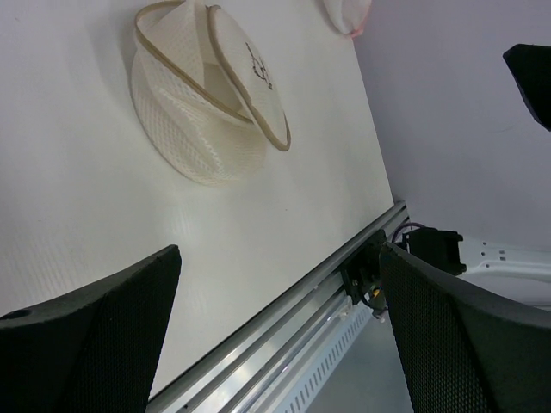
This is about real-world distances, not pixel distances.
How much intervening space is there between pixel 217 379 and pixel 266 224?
17.5 centimetres

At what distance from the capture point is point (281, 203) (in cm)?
43.9

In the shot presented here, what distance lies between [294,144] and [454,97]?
45.7cm

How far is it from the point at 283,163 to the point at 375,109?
46.6cm

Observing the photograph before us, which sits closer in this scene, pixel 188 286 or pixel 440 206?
pixel 188 286

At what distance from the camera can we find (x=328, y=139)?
0.575 meters

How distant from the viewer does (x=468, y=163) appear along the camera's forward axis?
0.747m

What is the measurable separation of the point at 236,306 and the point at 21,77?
0.261 meters

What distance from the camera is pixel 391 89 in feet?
2.590

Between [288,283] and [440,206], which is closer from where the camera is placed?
[288,283]

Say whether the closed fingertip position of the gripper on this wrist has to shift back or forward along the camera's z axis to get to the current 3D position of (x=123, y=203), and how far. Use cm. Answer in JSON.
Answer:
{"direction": "forward", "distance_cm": 12.0}

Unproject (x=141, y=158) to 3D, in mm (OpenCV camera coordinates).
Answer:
(-119, -42, 289)

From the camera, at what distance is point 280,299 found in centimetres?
41.0

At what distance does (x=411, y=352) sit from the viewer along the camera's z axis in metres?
0.112

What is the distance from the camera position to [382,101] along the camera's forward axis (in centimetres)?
80.7

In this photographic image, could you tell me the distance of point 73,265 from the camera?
0.233 m

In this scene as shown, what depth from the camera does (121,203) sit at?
26.8 cm

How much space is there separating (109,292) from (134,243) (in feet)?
0.637

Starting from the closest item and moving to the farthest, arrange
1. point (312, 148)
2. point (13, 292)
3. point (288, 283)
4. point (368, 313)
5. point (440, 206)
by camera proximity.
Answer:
point (13, 292)
point (288, 283)
point (312, 148)
point (368, 313)
point (440, 206)

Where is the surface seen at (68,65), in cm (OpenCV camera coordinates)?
(-16.0, -10.8, 25.2)

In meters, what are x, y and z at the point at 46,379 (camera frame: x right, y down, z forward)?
(-0.046, 0.034, 0.066)

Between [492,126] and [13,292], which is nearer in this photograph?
[13,292]

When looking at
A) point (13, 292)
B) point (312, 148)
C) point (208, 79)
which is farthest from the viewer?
point (312, 148)

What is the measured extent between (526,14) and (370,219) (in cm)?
48.5

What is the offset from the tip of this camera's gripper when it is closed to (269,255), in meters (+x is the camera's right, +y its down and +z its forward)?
(-0.011, 0.039, 0.254)

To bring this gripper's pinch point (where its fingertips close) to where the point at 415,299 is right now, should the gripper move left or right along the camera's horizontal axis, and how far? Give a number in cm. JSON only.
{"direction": "right", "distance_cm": 4.5}

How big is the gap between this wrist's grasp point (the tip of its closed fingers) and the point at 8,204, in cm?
18.1
